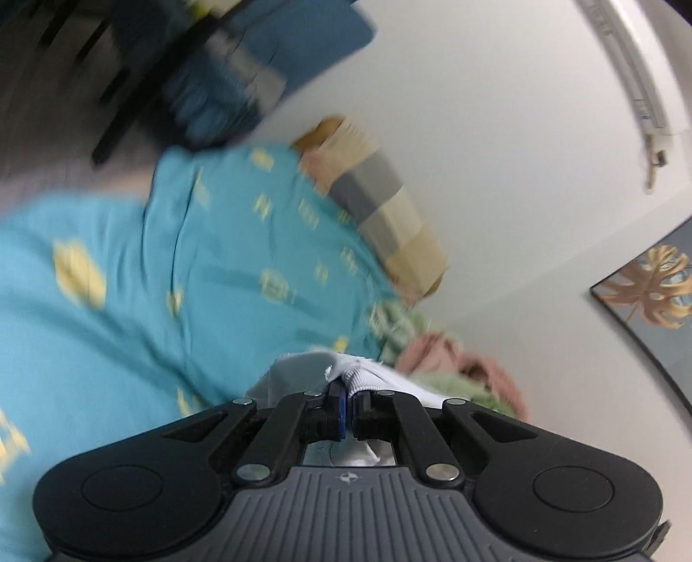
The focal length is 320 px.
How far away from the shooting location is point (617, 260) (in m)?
1.113

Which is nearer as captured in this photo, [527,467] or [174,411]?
[527,467]

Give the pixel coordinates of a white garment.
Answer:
(368, 374)

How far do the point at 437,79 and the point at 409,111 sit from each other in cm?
19.6

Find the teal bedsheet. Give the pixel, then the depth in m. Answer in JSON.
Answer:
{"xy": [129, 324], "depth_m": 0.241}

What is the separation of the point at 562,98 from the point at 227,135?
1.472 meters

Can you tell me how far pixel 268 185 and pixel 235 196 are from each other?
0.542 feet

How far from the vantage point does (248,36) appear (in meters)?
0.933

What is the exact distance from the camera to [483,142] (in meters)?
1.185

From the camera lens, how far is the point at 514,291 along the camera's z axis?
1.495m

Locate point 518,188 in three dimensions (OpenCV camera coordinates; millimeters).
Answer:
(768, -513, 1258)

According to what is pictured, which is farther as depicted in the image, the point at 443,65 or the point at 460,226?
the point at 460,226

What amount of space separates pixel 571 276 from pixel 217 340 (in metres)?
1.538

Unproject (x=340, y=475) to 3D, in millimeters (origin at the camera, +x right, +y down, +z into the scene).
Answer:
(-2, 36, 60)

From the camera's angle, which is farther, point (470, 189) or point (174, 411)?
point (470, 189)

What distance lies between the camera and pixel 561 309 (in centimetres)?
118.6

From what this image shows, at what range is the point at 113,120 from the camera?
608 mm

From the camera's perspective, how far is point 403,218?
3.812ft

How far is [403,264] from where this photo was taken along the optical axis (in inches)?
46.82
